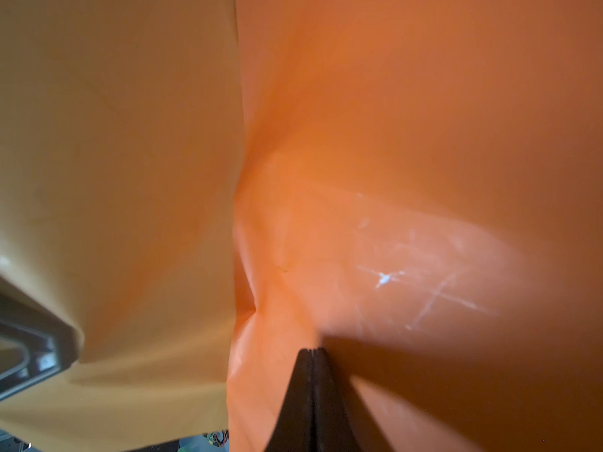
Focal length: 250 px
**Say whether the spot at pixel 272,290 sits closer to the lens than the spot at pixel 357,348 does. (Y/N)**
N

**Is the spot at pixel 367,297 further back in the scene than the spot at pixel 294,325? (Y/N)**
N

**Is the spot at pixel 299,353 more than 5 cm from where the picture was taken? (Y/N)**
Y

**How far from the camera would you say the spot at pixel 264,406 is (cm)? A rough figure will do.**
12 cm

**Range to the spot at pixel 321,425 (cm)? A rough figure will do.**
6 cm

